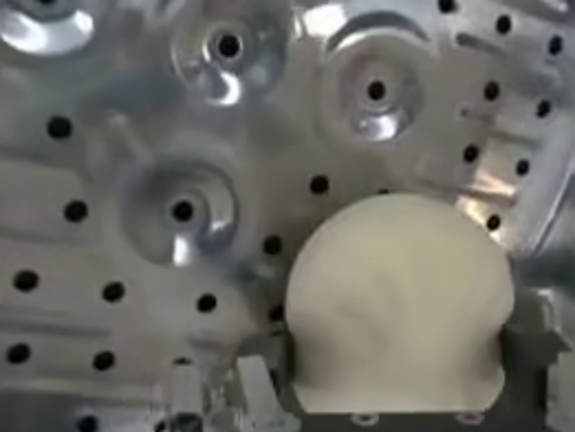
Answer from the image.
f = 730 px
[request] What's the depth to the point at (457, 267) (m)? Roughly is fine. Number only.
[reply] 0.22
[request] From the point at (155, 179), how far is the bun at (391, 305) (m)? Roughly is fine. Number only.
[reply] 0.08
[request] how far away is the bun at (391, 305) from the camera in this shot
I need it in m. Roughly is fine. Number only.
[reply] 0.22
